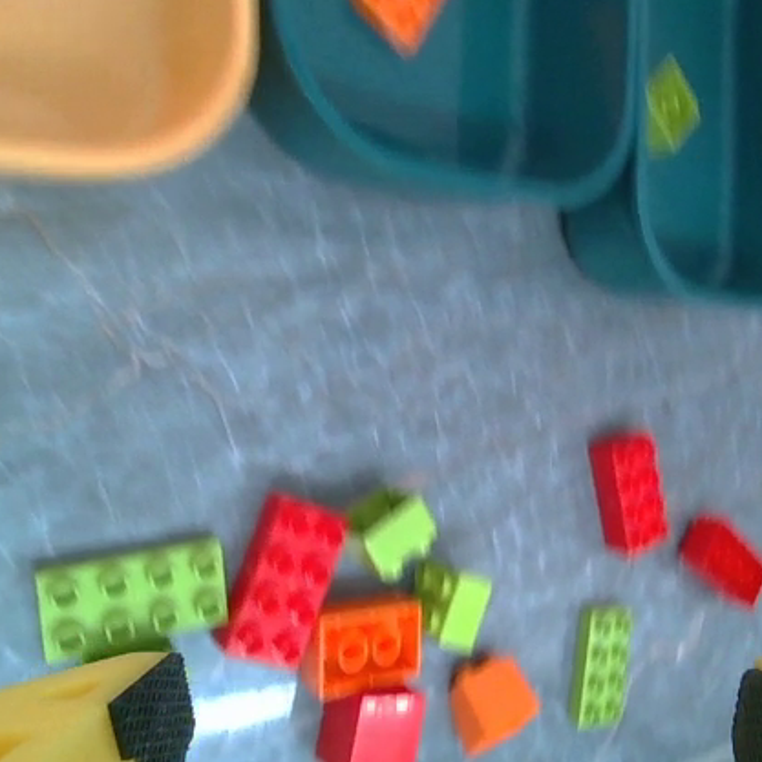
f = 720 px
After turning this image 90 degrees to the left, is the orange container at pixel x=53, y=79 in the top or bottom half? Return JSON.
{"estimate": "bottom"}
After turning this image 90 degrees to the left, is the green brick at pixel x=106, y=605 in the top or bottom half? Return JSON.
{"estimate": "bottom"}
